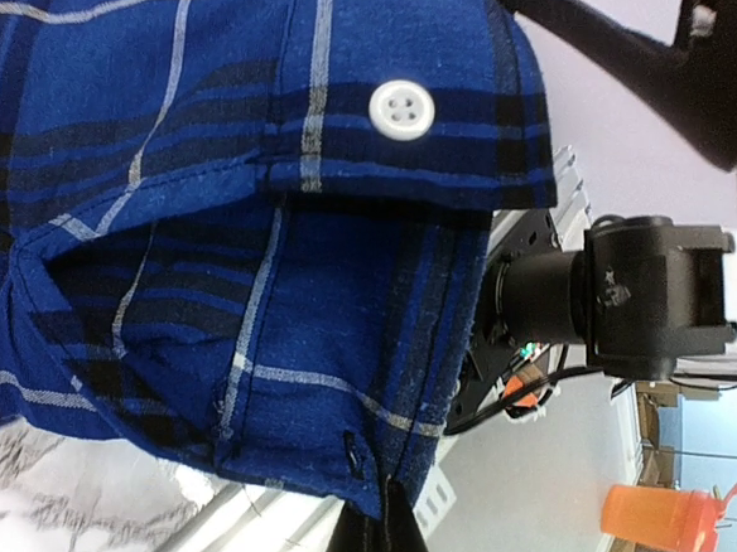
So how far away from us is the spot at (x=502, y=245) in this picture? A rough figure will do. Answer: The camera depth at the spot at (x=502, y=245) is 295 mm.
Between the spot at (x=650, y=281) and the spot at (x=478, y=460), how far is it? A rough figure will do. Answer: Straight-line distance, the spot at (x=478, y=460) to the spot at (x=650, y=281): 169 mm.
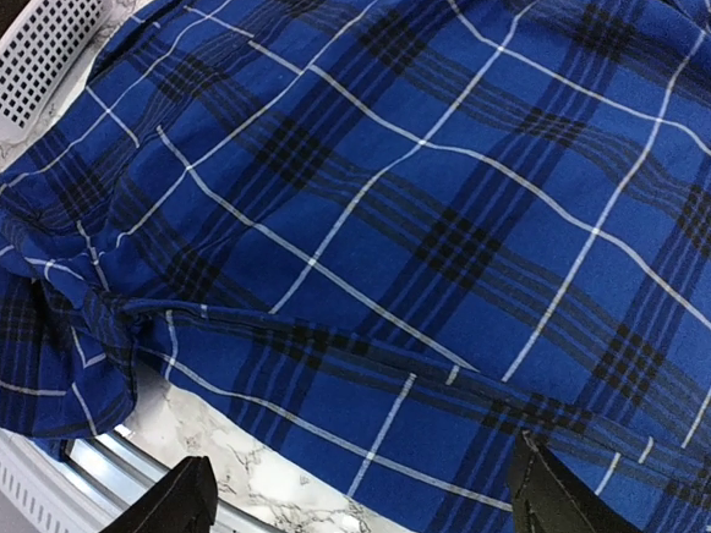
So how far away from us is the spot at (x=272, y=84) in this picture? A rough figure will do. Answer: The camera depth at the spot at (x=272, y=84) is 287 mm.
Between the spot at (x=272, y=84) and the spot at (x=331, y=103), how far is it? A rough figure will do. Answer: Straight-line distance, the spot at (x=331, y=103) to the spot at (x=272, y=84): 58 mm.
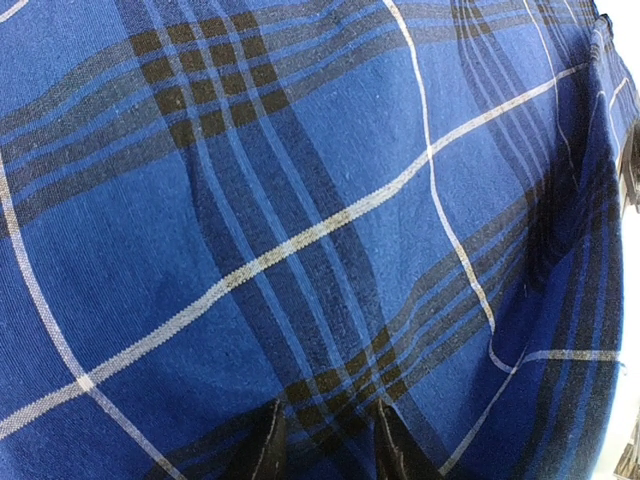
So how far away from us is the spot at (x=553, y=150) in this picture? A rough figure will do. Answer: The camera depth at the spot at (x=553, y=150) is 141 mm.
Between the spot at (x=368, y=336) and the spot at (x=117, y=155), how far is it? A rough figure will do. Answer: Straight-line distance, the spot at (x=117, y=155) to the spot at (x=368, y=336): 80 mm.
